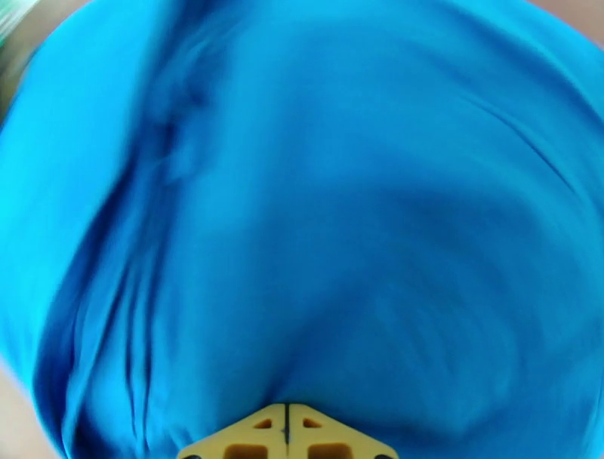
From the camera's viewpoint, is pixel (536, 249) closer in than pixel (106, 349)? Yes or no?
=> Yes
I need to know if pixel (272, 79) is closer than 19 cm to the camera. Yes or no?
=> Yes
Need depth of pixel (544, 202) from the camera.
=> Approx. 7.2 cm
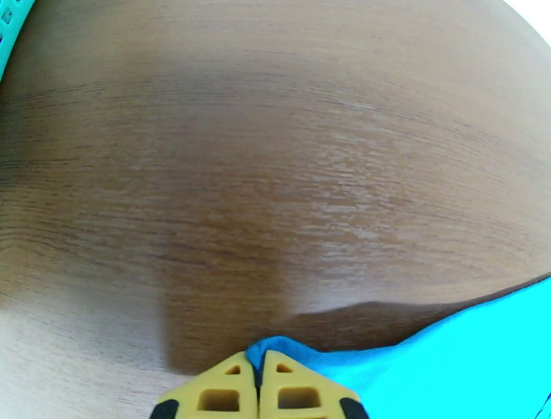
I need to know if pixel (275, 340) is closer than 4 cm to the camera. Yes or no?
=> No
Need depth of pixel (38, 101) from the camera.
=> Approx. 7.5 cm
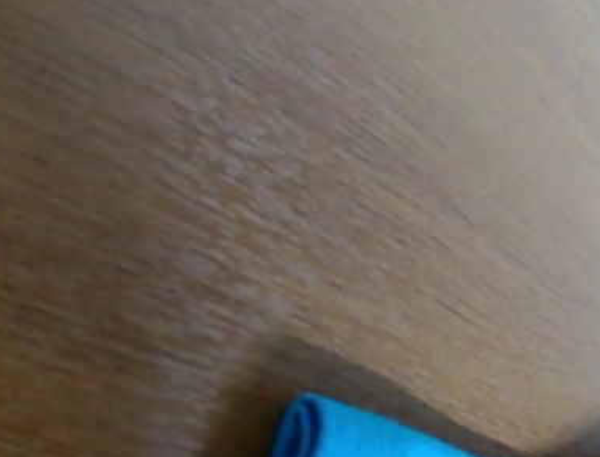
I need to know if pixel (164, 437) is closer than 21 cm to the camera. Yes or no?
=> Yes
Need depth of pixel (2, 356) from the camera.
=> Approx. 7.3 cm
